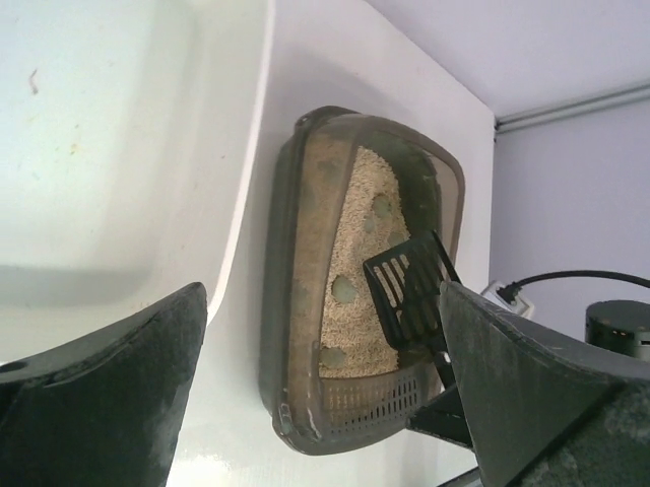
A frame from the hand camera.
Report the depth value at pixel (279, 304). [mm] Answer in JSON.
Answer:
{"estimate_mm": 360}
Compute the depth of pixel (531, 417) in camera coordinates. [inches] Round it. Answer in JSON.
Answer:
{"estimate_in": 3}
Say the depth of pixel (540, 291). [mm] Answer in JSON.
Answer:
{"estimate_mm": 790}
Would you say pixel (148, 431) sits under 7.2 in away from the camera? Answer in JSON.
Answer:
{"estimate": true}
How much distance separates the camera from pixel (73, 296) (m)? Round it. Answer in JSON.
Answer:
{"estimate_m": 0.29}
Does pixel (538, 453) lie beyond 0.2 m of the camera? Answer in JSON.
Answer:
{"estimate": false}
